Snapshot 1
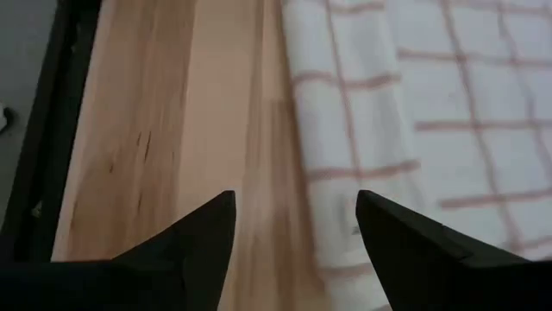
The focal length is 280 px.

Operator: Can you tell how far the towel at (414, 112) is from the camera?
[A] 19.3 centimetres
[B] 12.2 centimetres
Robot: A
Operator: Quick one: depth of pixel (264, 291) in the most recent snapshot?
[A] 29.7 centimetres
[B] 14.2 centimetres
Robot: B
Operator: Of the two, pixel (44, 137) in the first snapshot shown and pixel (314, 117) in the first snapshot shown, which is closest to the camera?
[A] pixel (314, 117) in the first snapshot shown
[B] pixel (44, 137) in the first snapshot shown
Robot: B
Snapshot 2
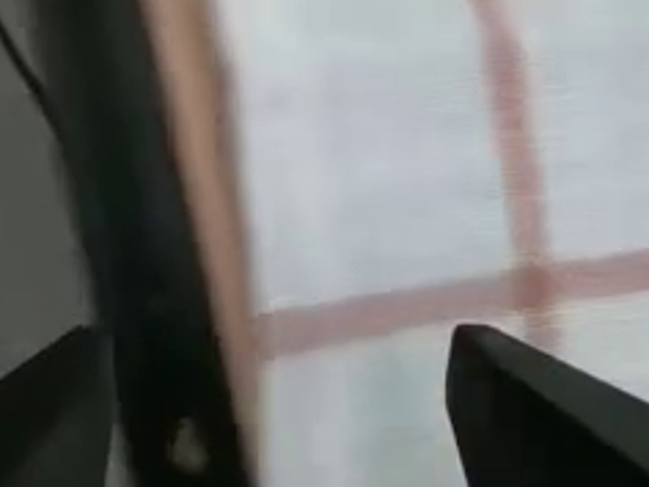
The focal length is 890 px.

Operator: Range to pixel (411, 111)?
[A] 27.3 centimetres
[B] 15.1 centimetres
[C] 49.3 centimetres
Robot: B
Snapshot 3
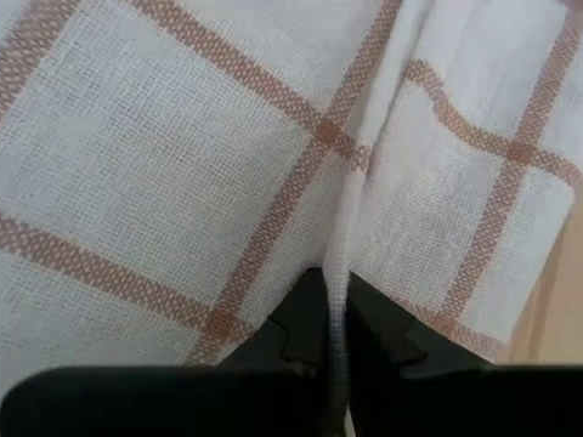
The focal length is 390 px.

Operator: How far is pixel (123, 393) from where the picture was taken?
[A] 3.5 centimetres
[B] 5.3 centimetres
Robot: A
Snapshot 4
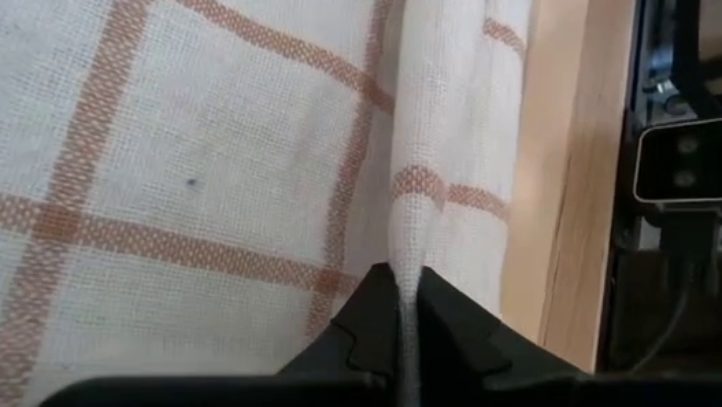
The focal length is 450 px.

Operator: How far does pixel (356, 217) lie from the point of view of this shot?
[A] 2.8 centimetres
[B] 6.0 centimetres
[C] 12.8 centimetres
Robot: C
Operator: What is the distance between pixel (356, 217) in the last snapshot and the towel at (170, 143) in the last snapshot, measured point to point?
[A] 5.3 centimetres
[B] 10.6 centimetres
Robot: A
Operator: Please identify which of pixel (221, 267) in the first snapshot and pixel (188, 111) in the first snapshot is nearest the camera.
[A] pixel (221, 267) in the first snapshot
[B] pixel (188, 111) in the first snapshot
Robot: A
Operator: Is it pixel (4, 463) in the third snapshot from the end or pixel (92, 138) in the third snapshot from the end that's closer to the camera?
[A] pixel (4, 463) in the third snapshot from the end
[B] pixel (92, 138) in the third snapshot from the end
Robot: A
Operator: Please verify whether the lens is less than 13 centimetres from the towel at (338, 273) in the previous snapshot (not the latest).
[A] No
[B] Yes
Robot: B
